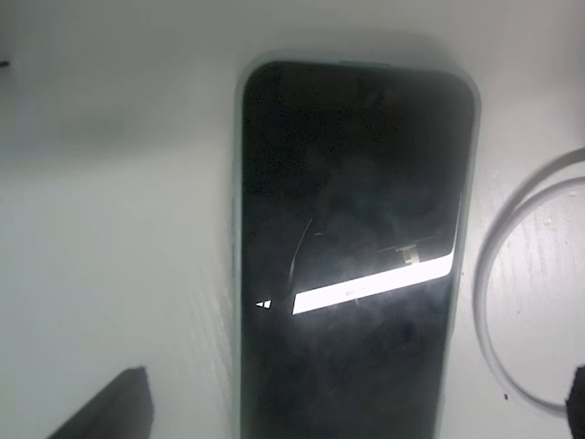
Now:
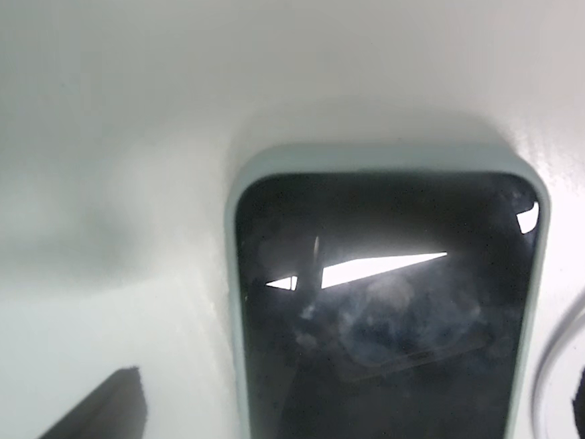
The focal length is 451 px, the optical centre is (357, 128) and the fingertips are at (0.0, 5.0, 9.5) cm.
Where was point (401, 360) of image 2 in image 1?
[367, 232]
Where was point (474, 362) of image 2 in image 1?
[423, 238]
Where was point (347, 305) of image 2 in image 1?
[325, 179]
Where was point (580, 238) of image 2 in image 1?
[512, 146]
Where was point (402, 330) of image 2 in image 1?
[368, 203]
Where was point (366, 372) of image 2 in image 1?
[338, 242]
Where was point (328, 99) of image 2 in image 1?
[317, 16]
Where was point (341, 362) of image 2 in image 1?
[318, 232]
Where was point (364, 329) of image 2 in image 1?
[337, 201]
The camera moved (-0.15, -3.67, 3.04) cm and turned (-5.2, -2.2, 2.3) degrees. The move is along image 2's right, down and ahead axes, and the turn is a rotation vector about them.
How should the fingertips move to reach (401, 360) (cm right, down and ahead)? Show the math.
In image 1: (367, 232)
Lens distortion: small
With the camera's turn undone = (367, 232) rotated by (5.2, 2.2, -2.3) degrees = (387, 189)
Shift in y = 189 - 360 = -171 px
Pixels from centre = 189 - 128 = 61 px
Depth = (focal length × move down - pixels from centre × move ahead) / shift = (451 × (-3.67) - 61 × 3.04) / (-171) = (-1655.17 - 185.44) / (-171) = -1840.61 / (-171) = 10.8 cm
Right of the camera ≈ 1.1 cm
Down from the camera ≈ 5.2 cm
Offset = (right, down, depth) - fingertips = (1.1, 5.2, 10.8) - (0.0, 5.0, 9.5) = (1.1, 0.2, 1.3) cm
Between the fingers? maybe
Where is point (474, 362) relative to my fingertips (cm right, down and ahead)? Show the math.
In image 1: (423, 238)
Lens distortion: small
With the camera's turn undone = (423, 238) rotated by (5.2, 2.2, -2.3) degrees = (443, 193)
Shift in y = 193 - 362 = -169 px
Pixels from centre = 193 - 128 = 65 px
Depth = (focal length × move down - pixels from centre × move ahead) / shift = (451 × (-3.67) - 65 × 3.04) / (-169) = (-1655.17 - 197.6) / (-169) = -1852.77 / (-169) = 11.0 cm
Right of the camera ≈ 2.8 cm
Down from the camera ≈ 5.4 cm
Offset = (right, down, depth) - fingertips = (2.8, 5.4, 11.0) - (0.0, 5.0, 9.5) = (2.8, 0.4, 1.5) cm
Between the fingers? maybe
